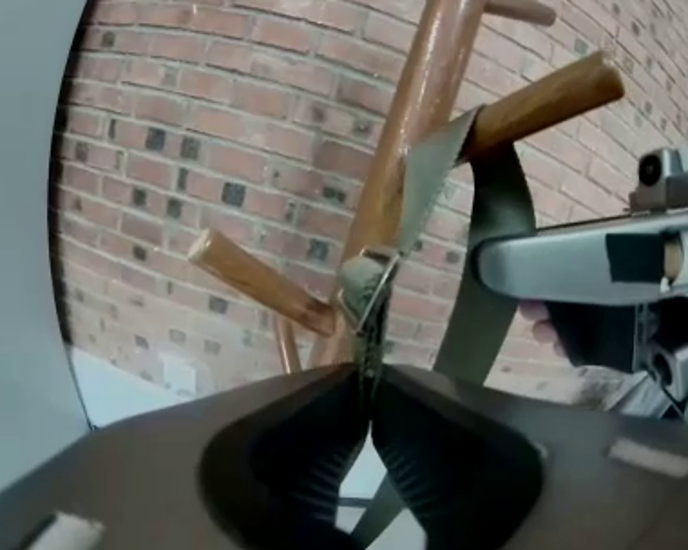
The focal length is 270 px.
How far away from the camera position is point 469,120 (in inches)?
3.57

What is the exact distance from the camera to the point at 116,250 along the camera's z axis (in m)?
0.507

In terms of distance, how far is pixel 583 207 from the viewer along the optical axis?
1.546 feet

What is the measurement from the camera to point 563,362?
66.0 cm

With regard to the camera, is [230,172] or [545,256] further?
[230,172]

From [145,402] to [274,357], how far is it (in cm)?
47.9

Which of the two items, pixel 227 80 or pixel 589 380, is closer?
pixel 227 80

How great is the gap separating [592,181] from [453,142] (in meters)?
0.631

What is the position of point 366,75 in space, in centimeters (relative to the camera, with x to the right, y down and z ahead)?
(3.4, -33.2, 37.9)

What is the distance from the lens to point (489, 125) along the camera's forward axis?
0.280 feet

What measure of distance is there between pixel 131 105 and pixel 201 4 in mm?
229

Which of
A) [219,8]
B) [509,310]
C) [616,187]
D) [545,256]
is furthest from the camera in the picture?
[616,187]

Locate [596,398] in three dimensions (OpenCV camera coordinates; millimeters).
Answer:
(932, 509, 763)

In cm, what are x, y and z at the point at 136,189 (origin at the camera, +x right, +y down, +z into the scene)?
(-41.3, -15.7, 45.5)

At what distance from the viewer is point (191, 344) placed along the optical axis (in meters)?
0.604

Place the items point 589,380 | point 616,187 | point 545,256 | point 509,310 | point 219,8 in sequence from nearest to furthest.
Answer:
point 545,256 → point 509,310 → point 219,8 → point 616,187 → point 589,380

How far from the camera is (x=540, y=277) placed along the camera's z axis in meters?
0.093

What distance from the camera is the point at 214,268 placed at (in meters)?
0.108

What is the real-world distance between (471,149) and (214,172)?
0.471 m

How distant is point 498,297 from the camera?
0.116 m

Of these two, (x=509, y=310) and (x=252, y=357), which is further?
(x=252, y=357)

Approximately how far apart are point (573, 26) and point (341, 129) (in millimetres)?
553

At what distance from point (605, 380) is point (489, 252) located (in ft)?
3.764
